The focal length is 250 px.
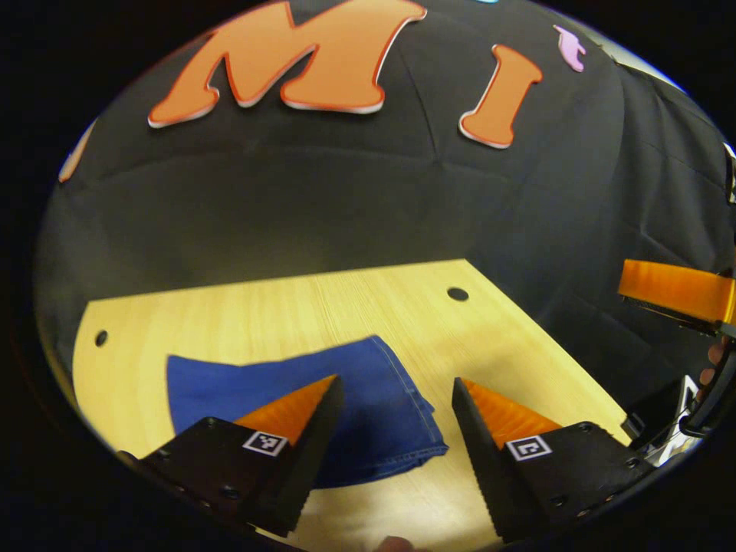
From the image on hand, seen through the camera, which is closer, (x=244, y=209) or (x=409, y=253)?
(x=244, y=209)

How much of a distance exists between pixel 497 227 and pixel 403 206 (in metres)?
0.334

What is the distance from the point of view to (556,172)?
17.88 inches

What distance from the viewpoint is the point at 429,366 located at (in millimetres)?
395

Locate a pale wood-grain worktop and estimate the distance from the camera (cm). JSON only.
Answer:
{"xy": [372, 307], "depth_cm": 53.5}

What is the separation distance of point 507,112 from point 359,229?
16.47 inches

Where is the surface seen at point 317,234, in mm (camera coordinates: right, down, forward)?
(-98, -89, 461)

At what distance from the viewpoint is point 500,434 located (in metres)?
0.073

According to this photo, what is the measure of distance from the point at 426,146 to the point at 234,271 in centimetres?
45.4

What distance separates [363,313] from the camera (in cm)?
52.1

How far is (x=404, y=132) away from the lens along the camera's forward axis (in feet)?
1.137

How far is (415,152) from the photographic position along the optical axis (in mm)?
375

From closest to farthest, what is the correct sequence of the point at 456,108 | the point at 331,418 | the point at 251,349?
the point at 331,418
the point at 456,108
the point at 251,349

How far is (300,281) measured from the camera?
58.2 cm

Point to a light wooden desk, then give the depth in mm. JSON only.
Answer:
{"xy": [341, 307], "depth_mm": 530}

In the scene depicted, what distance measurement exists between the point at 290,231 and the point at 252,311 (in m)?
0.216

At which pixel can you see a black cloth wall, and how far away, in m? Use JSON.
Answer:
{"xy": [295, 199], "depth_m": 0.383}

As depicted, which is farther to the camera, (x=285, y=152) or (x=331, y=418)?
(x=285, y=152)

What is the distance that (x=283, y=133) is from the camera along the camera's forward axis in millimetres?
287

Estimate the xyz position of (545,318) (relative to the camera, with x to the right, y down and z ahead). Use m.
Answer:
(0.582, 0.160, 0.646)
